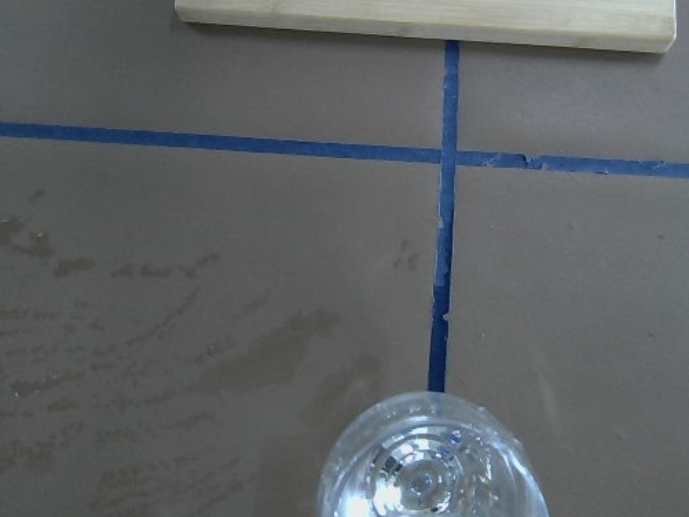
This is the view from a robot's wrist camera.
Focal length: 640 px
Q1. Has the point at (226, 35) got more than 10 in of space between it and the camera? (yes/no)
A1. yes

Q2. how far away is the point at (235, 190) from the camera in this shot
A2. approximately 41.1 cm

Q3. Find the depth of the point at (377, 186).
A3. approximately 40.6 cm

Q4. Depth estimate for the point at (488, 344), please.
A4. approximately 38.1 cm

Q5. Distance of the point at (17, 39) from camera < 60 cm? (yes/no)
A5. yes

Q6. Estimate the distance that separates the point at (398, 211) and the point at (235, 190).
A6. approximately 10.5 cm

